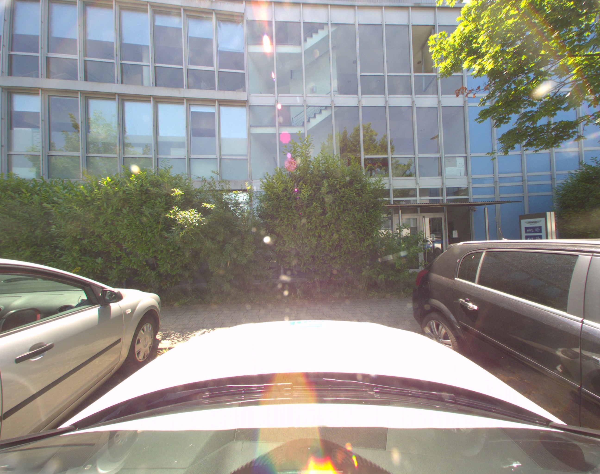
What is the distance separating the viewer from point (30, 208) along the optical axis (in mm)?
5136

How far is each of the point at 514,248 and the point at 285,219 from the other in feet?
13.0

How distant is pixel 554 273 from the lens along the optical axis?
5.12 feet

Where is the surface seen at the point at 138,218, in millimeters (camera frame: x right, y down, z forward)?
(-3641, -364, 4925)

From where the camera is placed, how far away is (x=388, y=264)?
6.33 meters

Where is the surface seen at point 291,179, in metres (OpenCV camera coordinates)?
(-0.34, -1.48, 5.96)

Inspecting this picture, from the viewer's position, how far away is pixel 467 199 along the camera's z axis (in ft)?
32.9

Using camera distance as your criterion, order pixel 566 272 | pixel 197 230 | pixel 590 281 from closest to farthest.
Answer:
pixel 590 281
pixel 566 272
pixel 197 230

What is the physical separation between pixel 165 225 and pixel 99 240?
4.70ft

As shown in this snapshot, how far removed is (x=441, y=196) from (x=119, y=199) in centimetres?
1124

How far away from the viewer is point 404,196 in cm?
1149

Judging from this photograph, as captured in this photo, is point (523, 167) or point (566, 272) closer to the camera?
point (566, 272)

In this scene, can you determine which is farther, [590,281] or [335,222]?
[335,222]

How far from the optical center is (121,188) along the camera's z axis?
483cm

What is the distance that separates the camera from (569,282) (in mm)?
1431

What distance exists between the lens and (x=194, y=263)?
17.7ft

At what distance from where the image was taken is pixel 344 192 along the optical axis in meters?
5.66

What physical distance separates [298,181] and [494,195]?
9528mm

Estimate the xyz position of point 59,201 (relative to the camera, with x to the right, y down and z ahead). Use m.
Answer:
(-5.08, -0.71, 4.66)

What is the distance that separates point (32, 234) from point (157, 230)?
3.09 meters

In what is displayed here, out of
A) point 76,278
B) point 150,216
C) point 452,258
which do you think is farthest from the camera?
point 150,216

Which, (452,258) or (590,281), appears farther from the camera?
(452,258)

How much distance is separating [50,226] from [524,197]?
16435 millimetres
